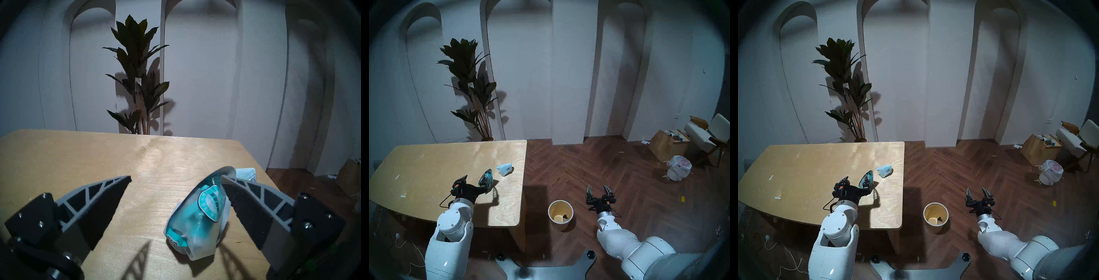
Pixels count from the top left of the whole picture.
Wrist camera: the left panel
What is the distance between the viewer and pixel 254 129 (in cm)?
142.0

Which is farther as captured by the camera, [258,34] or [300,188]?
[300,188]

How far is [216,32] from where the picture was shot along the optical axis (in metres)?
1.32

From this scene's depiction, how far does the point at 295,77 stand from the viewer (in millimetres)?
1363

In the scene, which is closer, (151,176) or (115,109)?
(151,176)

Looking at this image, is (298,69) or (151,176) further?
(298,69)

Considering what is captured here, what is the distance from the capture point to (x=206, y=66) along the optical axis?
4.747 feet

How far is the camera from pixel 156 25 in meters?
1.19

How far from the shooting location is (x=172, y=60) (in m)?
1.47

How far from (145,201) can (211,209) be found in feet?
0.44

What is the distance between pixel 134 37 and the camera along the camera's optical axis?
1.00 m

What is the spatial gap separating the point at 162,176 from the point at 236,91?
1407 mm

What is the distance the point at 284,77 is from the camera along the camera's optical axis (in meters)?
1.22

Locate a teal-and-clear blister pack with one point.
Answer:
(201, 214)

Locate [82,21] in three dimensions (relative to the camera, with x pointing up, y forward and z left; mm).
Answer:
(1499, 1359, 1206)

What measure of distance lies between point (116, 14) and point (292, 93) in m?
2.15

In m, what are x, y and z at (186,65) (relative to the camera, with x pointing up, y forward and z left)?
(0.814, 1.466, -0.100)

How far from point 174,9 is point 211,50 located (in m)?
0.63
